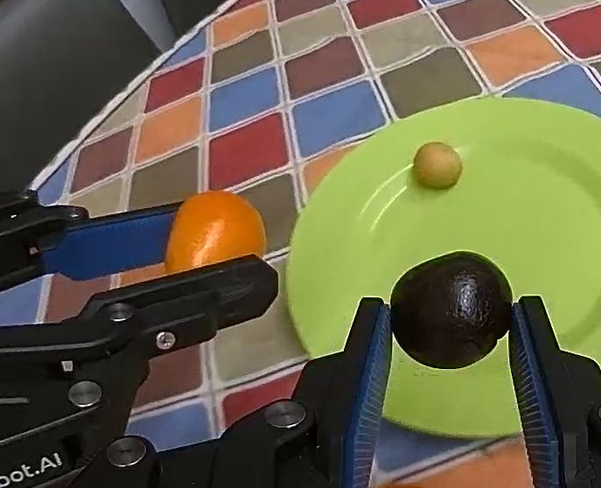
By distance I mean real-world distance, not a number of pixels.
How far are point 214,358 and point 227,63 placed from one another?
324 millimetres

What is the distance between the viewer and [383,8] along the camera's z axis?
49.5cm

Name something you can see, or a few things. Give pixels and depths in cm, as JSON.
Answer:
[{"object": "orange", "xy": [214, 231], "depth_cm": 17.4}, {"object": "dark avocado", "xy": [453, 309], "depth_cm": 11.6}]

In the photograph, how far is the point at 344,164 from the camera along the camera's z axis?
1.127 feet

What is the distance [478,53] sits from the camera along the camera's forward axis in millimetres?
401

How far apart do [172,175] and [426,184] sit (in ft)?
0.718

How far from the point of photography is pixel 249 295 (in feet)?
0.502

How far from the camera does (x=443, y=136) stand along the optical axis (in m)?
0.334

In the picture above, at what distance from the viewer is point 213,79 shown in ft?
1.685

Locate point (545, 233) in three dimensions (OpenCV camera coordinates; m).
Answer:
(0.134, -0.004, 0.276)

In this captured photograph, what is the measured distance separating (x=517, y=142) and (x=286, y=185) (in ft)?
0.528

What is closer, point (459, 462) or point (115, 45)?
point (459, 462)

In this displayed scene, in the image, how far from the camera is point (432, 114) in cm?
34.4

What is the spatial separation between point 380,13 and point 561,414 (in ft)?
1.596

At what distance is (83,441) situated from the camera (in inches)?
3.71

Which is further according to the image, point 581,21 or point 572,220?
point 581,21

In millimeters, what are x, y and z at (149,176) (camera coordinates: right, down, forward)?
(-131, -53, 448)

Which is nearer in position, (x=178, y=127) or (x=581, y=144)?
(x=581, y=144)
